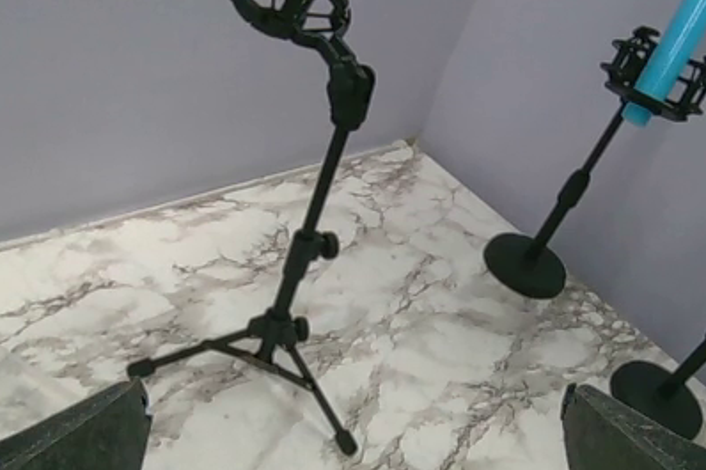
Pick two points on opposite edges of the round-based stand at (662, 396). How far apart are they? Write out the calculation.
Real span ~ 10.8 cm
Edges: (618, 371), (703, 420)
Apparent span = sqrt((703 - 618)**2 + (420 - 371)**2) = 98 px
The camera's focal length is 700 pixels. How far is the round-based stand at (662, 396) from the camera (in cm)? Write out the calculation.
Distance from the camera = focal length * real span / apparent span = 700 * 10.8 / 98 = 77.1 cm
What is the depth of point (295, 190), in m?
0.841
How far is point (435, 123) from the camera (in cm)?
103.0
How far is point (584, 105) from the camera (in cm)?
87.3
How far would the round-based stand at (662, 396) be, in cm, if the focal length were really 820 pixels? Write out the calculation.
Distance from the camera = focal length * real span / apparent span = 820 * 10.8 / 98 = 90.4 cm
